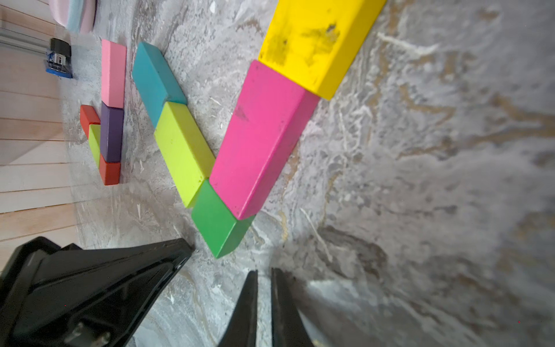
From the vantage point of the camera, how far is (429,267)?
6.1cm

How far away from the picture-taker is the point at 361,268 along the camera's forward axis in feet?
0.24

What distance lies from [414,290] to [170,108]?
0.15m

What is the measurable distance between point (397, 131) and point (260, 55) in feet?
0.18

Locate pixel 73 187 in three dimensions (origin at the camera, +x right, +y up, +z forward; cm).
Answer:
(-51.7, -4.1, 51.9)

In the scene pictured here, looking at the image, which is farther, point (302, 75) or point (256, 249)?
point (256, 249)

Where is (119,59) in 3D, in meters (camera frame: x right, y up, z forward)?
(-0.153, 0.108, 0.201)

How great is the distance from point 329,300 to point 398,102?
7.6cm

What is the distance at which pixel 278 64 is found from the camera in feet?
0.23

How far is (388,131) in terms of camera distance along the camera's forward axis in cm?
6.4

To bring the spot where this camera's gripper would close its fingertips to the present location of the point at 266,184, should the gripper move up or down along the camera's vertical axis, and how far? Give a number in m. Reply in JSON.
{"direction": "up", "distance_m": 0.045}

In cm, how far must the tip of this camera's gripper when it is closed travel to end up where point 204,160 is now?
7.0

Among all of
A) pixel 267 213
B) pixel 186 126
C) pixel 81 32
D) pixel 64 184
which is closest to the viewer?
pixel 267 213

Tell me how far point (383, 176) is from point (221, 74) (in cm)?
9.8

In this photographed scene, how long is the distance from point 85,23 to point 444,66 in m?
0.39

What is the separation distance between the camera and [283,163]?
0.291ft

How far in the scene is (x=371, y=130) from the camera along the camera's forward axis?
6.8 cm

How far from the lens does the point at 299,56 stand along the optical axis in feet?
0.22

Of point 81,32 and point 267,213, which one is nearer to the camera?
point 267,213

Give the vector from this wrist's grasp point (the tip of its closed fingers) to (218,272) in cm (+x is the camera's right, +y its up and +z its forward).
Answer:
(-3.3, -1.3, 3.6)

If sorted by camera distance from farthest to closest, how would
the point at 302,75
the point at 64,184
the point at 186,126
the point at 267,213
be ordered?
the point at 64,184 → the point at 186,126 → the point at 267,213 → the point at 302,75

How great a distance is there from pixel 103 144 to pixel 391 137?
0.948 ft

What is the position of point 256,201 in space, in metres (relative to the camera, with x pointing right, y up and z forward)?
(-0.005, -0.014, 0.094)

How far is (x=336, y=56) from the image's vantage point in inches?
2.38

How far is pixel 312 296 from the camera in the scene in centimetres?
8.7

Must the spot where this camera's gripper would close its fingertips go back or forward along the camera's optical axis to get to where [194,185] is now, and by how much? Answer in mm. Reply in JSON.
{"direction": "forward", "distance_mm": 18}

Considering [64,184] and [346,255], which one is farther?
[64,184]
